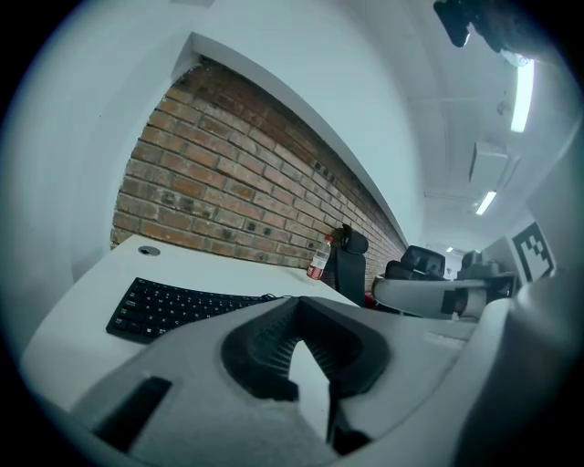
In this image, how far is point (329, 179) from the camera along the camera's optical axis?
0.804 m

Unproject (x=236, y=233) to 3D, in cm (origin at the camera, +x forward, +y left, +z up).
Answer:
(56.0, 24.5, -0.1)

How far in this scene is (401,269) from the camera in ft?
3.209

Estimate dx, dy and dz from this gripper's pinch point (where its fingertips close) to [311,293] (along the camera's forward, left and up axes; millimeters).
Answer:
(422, -62, -194)

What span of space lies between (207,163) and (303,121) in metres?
0.522

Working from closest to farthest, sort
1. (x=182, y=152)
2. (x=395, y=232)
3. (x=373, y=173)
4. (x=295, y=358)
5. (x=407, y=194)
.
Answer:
(x=295, y=358) < (x=182, y=152) < (x=373, y=173) < (x=407, y=194) < (x=395, y=232)

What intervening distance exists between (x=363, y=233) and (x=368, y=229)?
0.095 meters

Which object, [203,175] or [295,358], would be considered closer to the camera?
[295,358]

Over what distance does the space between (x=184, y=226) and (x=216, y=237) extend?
0.429 feet

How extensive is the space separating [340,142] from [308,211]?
0.401m

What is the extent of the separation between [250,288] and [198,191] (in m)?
0.395

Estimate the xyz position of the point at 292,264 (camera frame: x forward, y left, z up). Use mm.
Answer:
(783, 11, -187)

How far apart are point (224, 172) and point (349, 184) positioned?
32.27 inches

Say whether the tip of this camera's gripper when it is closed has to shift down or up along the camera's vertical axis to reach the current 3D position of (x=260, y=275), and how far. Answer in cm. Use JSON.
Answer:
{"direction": "down", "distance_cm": 11.8}

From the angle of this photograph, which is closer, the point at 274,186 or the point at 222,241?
the point at 222,241

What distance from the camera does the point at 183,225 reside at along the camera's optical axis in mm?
432

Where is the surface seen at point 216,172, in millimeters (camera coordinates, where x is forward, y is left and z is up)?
(460, 295, 228)

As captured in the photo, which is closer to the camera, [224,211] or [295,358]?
[295,358]

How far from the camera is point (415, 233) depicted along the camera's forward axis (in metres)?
1.969

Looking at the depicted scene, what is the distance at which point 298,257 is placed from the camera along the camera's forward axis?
0.799 metres

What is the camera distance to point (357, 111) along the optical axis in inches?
22.95

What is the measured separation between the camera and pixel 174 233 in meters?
0.417

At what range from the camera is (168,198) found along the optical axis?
38.0 cm

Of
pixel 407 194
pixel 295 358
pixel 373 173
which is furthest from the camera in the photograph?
pixel 407 194

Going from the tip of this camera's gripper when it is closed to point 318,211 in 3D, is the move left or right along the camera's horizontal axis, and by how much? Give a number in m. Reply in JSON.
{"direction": "right", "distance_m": 0.132}

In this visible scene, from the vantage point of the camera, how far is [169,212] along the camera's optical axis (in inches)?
15.44

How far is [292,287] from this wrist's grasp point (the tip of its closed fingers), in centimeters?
44.5
